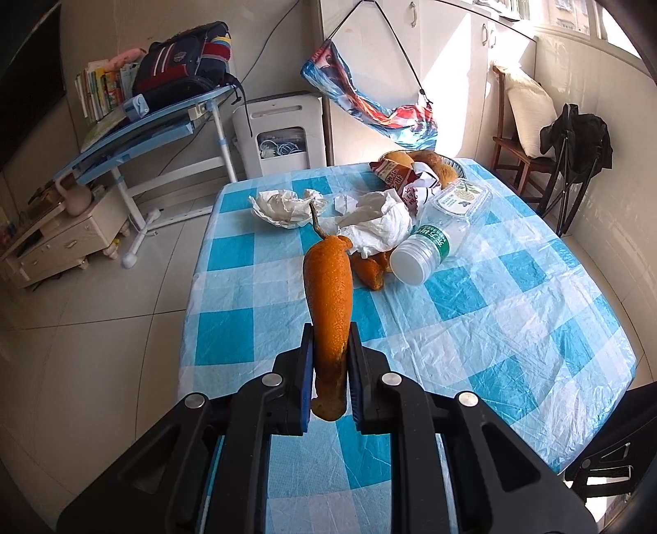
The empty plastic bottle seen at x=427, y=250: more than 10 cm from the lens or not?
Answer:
Yes
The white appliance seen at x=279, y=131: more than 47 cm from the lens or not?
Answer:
Yes
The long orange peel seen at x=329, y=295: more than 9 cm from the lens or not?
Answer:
Yes
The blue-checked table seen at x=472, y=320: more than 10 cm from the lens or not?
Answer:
Yes
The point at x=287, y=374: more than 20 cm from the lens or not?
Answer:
No
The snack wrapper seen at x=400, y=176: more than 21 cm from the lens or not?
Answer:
Yes
